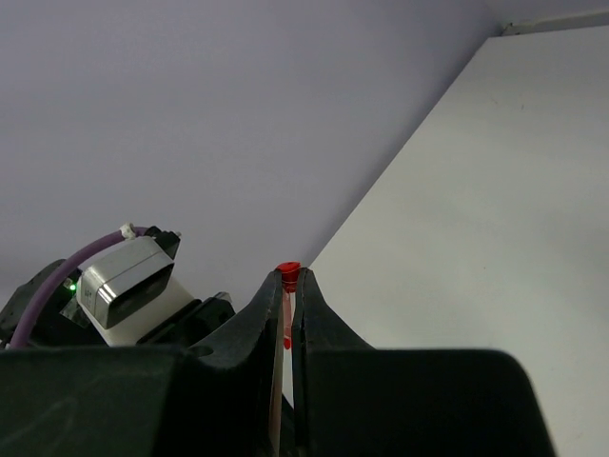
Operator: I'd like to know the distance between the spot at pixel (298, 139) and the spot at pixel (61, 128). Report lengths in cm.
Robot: 36 centimetres
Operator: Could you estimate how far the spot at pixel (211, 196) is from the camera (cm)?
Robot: 64 centimetres
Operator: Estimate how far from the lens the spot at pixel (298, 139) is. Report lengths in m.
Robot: 0.65 metres
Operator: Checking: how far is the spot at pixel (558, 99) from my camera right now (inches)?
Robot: 19 inches
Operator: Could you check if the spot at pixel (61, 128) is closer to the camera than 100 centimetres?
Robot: yes
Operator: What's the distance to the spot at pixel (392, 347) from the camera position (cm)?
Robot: 48 centimetres
